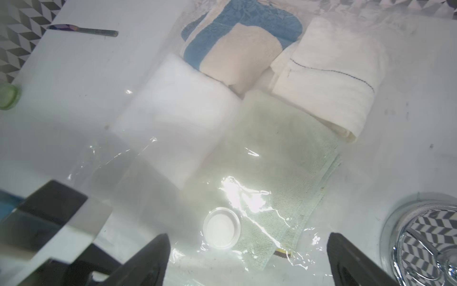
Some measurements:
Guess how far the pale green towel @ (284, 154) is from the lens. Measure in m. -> The camera is 0.236 m from the pale green towel @ (284, 154).
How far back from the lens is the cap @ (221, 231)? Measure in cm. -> 22.5 cm, roughly.
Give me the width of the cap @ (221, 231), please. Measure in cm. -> Approximately 5.4 cm.
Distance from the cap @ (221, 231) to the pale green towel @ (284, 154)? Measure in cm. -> I get 13.7 cm.
